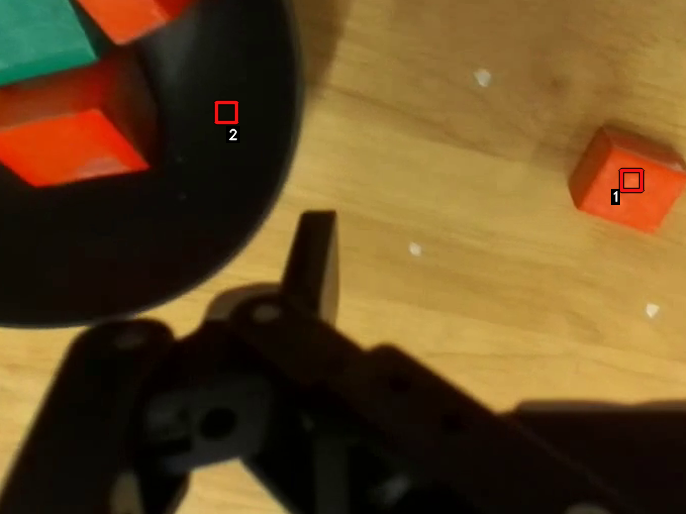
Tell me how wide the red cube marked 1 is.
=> 3.7 cm
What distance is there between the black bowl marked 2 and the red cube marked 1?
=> 13.8 cm
